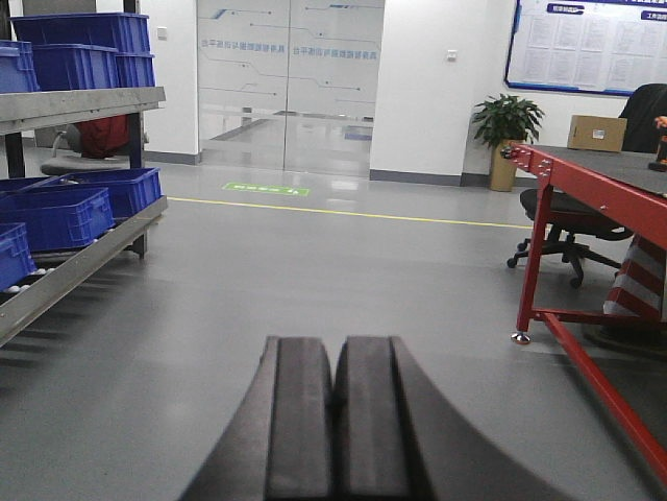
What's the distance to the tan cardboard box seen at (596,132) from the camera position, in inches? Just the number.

93.4

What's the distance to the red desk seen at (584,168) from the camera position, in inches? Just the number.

69.9

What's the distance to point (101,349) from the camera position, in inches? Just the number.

74.0

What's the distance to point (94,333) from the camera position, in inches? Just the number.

78.0

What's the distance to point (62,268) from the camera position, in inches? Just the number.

65.2

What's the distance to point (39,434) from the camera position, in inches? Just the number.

56.8

